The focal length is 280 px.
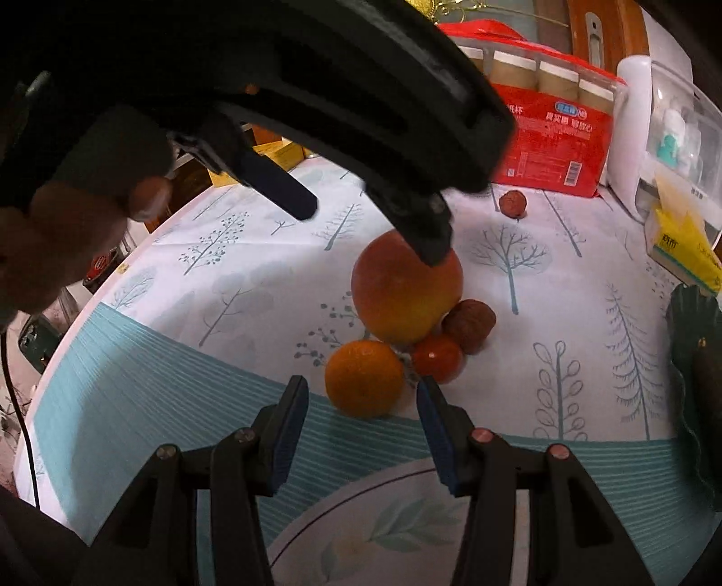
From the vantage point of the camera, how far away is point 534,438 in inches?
4.62

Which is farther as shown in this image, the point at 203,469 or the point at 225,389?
the point at 225,389

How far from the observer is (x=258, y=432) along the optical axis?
0.266 ft

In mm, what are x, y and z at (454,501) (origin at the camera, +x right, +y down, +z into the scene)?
(45, 93, 105)

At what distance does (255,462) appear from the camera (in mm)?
70

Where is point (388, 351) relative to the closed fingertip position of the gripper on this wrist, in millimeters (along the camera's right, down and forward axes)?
(12, -17, 2)

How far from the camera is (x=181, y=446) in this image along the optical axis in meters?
0.136

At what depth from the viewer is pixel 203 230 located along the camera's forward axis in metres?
0.337

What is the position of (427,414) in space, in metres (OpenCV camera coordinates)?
(0.026, 0.041, 0.102)

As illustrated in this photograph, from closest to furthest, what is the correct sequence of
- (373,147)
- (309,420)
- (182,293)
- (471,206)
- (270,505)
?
(373,147) → (270,505) → (309,420) → (182,293) → (471,206)

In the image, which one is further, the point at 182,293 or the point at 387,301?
the point at 182,293

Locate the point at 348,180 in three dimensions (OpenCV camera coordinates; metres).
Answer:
(-0.019, -0.186, 0.366)

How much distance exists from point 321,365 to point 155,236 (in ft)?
1.403

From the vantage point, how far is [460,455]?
0.232 ft

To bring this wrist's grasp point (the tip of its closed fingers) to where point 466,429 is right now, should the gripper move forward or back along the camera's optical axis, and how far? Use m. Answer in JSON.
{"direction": "back", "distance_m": 0.047}

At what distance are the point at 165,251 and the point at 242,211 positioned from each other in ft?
0.433

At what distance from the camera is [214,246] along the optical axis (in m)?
0.294

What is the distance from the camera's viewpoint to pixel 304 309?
20.3cm

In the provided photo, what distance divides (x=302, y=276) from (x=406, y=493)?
0.597 ft

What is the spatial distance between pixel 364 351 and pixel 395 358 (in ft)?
0.050

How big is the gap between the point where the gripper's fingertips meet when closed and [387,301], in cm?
4.3

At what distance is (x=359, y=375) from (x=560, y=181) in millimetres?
391

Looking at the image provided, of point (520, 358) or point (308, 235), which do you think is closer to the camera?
point (520, 358)

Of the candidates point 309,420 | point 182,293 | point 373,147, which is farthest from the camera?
point 182,293

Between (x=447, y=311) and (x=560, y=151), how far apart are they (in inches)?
12.59

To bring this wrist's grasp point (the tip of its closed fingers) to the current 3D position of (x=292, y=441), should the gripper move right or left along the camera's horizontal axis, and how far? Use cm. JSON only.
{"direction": "left", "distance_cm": 2.7}

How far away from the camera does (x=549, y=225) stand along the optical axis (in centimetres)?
24.7
